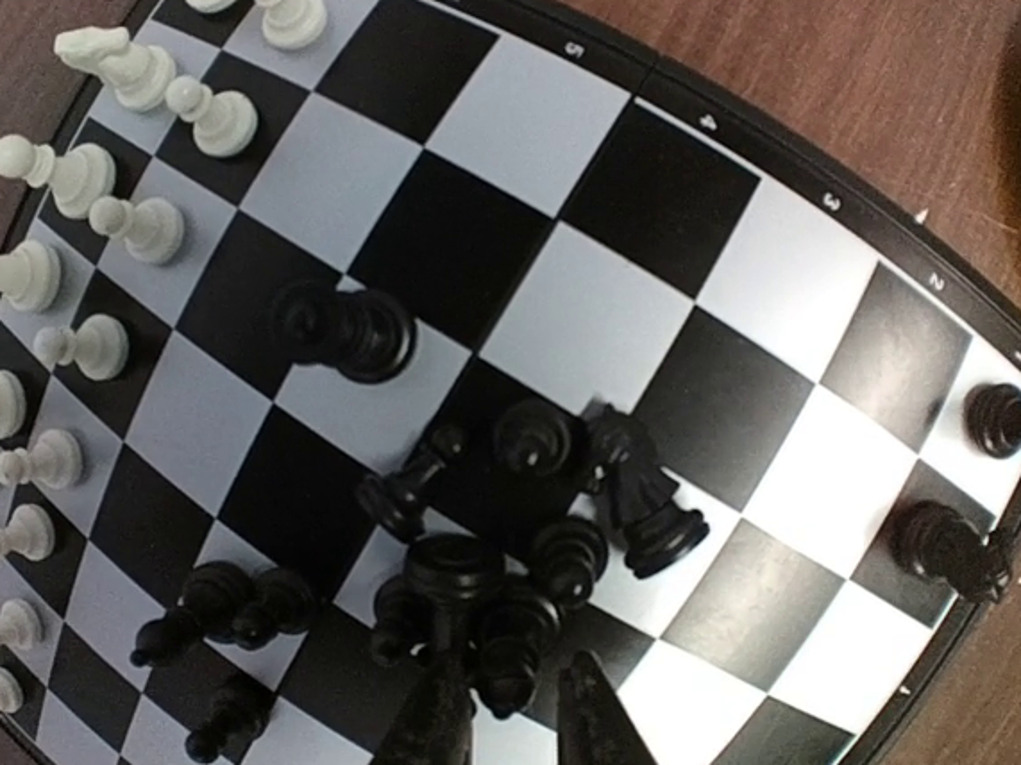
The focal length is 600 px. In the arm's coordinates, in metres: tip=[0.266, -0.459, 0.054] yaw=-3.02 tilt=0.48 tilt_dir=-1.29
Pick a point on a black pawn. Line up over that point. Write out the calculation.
Black pawn: pixel (283, 608)
Where the gripper would land: (514, 678)
Error right in the picture ≈ -0.049 m
Error up in the picture ≈ 0.003 m
Picture right, in the arm's axes = (cos(yaw), sin(yaw)) = (cos(-3.02), sin(-3.02)) = (-0.993, -0.121)
Picture up, in the arm's axes = (-sin(yaw), cos(yaw)) = (0.121, -0.993)
Move = error right * picture right + error up * picture up = -0.049 * (-0.993, -0.121) + 0.003 * (0.121, -0.993) = (0.049, 0.003) m
Goal = tip + move = (0.266, -0.459) + (0.049, 0.003) = (0.315, -0.456) m
Distance to move = sqrt(0.049^2 + 0.003^2) = 0.049 m
Lined up before the move (within 0.02 m)? 0.049 >= 0.02, so no
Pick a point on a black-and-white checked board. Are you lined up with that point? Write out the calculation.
Black-and-white checked board: pixel (592, 227)
Where the gripper would land: (514, 678)
Error right in the picture ≈ 0.014 m
Error up in the picture ≈ 0.082 m
Picture right, in the arm's axes = (cos(yaw), sin(yaw)) = (cos(-3.02), sin(-3.02)) = (-0.993, -0.121)
Picture up, in the arm's axes = (-sin(yaw), cos(yaw)) = (0.121, -0.993)
Move = error right * picture right + error up * picture up = 0.014 * (-0.993, -0.121) + 0.082 * (0.121, -0.993) = (-0.004, -0.083) m
Goal = tip + move = (0.266, -0.459) + (-0.004, -0.083) = (0.262, -0.542) m
Distance to move = sqrt((-0.004)^2 + (-0.083)^2) = 0.083 m
Lined up (within 0.02 m)? 0.083 >= 0.02, so no
